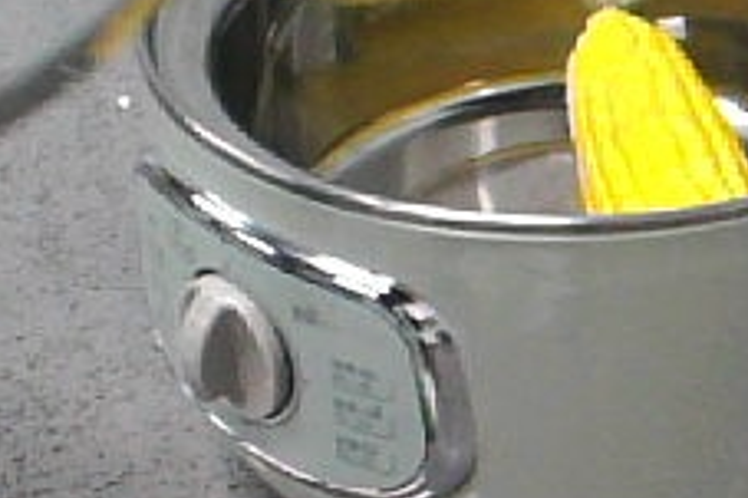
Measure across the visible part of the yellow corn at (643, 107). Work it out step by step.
True span ~ 4.5 cm
Opposite edges: (571, 118), (718, 97)
Span in pixels = sqrt((718 - 571)**2 + (118 - 97)**2) = 148 px
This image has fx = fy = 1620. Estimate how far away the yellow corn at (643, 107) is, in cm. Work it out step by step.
Depth = focal length * true span / span in pixels = 1620 * 4.5 / 148 = 49.3 cm
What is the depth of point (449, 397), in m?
0.385
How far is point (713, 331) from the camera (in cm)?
37.9
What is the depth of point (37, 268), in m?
0.579
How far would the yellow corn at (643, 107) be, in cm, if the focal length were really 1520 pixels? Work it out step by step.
Depth = focal length * true span / span in pixels = 1520 * 4.5 / 148 = 46.2 cm
